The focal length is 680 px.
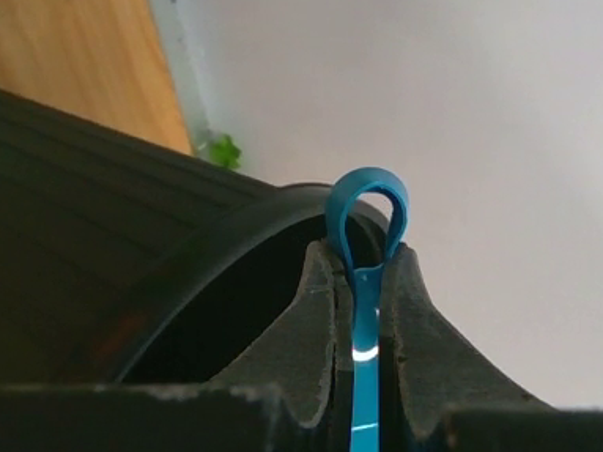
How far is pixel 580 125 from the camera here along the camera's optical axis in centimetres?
37.2

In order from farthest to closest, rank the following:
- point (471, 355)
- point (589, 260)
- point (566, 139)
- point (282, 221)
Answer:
point (589, 260) > point (566, 139) > point (282, 221) > point (471, 355)

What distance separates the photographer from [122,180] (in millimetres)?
265

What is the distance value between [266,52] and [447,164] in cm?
16.0

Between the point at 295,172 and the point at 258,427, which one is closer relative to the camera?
the point at 258,427

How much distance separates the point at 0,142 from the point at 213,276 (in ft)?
0.48

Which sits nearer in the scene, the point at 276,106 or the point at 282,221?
the point at 282,221

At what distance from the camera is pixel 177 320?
20.0 cm

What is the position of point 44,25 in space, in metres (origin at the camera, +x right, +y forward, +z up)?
(-0.160, 0.438, 0.127)

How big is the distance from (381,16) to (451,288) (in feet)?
0.80

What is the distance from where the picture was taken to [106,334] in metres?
0.20

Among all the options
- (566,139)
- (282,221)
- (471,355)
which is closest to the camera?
(471,355)

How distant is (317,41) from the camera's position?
463mm

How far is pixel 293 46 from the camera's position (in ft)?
1.58

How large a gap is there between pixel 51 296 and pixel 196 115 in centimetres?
39.3

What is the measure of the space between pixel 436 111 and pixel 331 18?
0.09 meters

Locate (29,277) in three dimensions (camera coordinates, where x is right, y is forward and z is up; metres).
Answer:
(-0.087, 0.230, -0.016)

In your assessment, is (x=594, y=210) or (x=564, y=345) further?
(x=564, y=345)

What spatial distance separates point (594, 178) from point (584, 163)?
0.01 metres

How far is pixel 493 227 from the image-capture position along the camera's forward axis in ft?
1.55

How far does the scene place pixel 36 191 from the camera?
263mm

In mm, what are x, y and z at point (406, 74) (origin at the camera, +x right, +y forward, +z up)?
(68, 430, 98)

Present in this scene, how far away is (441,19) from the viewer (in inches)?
15.10
